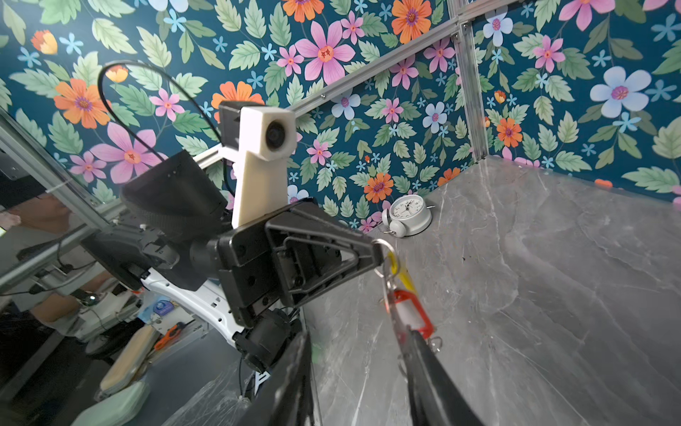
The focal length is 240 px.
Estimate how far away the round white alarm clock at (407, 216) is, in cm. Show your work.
Real span ≈ 12.2 cm
Edges: (390, 231), (425, 202)
Span in pixels = √((425 − 390)² + (231 − 202)²) = 45 px
Depth = focal length × real span / span in pixels = 240 × 12.2 / 45 = 65.1 cm
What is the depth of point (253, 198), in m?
0.177
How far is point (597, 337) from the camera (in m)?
0.335
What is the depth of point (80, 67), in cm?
47.8
